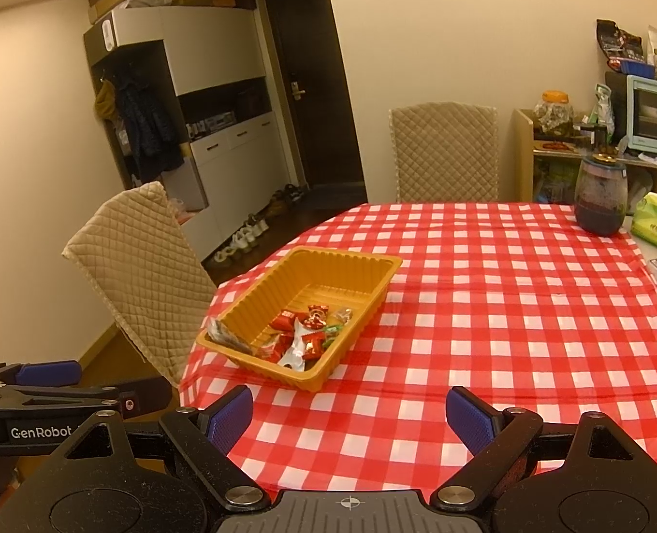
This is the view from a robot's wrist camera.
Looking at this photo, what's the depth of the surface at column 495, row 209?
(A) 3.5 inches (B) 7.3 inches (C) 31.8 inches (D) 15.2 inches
C
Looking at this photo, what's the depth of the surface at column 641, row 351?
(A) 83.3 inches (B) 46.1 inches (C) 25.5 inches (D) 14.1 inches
D
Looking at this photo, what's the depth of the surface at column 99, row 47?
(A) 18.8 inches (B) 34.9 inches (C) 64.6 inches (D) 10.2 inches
C
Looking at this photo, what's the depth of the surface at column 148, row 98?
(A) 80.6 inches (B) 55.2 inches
A
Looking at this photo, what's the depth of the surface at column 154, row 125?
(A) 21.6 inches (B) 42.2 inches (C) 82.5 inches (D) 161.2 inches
C
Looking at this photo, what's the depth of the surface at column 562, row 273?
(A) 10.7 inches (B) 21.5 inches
B
